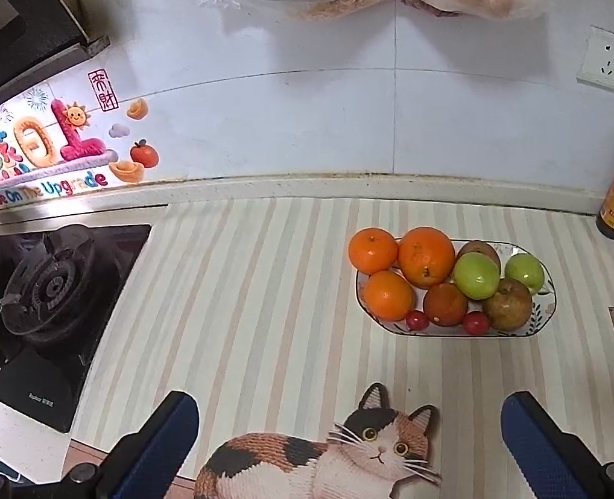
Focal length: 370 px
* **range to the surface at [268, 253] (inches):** 22.4
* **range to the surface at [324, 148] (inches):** 22.6
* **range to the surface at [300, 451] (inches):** 14.5
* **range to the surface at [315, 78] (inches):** 19.0
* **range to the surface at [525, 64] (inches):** 15.5
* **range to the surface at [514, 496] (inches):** 11.2
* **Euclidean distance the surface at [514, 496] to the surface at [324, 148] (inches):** 21.6
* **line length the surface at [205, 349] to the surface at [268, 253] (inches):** 7.0
